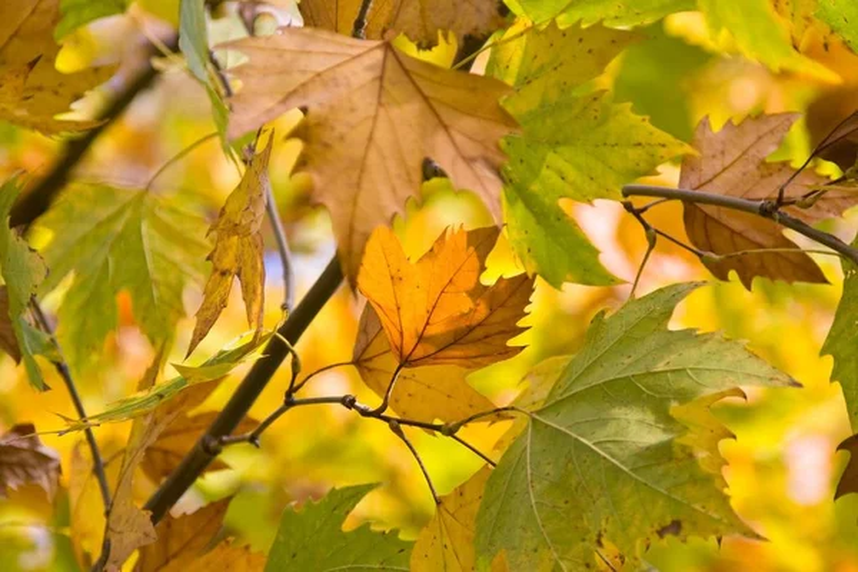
Seen from the camera, the maple leaf at (373, 123) lies at a depth of 72.3 centimeters.
The estimated depth of the thin twig at (82, 413) from the camera is 96.8 centimeters.
The straight-line distance between the surface at (582, 478) and the maple leaf at (373, 123) is 19.7 centimeters.
The surface at (582, 478) lies at roughly 76.3 centimeters from the camera.
